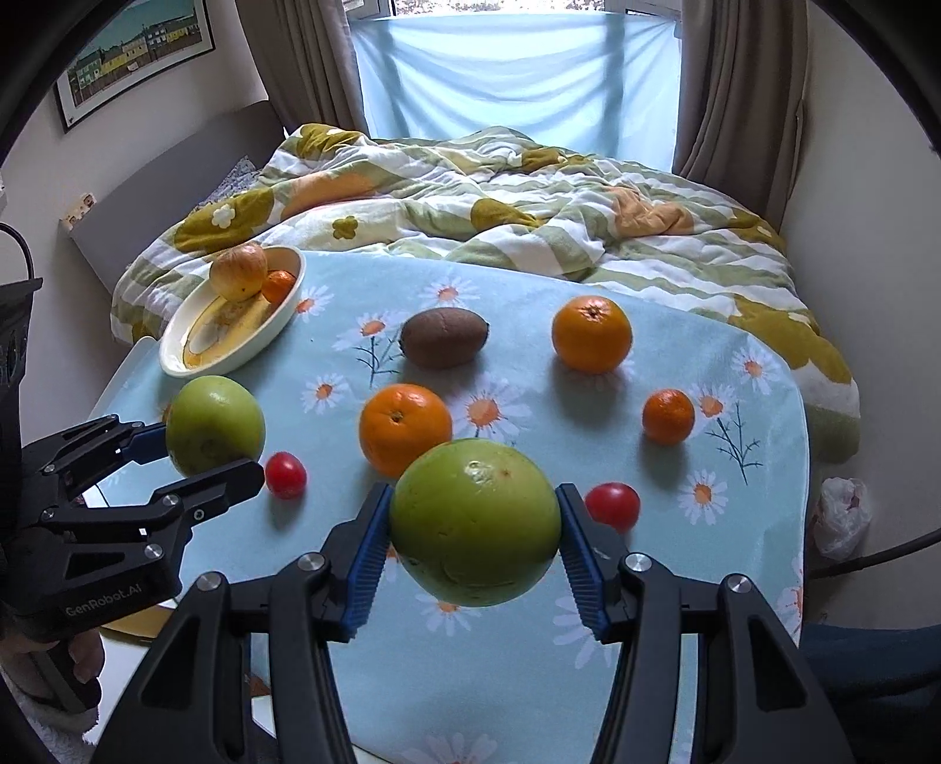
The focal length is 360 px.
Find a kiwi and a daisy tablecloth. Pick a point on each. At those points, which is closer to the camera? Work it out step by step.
Kiwi: pixel (444, 337), depth ≈ 25.2 cm
Daisy tablecloth: pixel (736, 529), depth ≈ 18.1 cm
Depths: 18.1 < 25.2
Closer: daisy tablecloth
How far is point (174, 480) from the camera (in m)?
0.239
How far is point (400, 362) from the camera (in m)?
0.285
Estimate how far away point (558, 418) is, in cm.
24.4
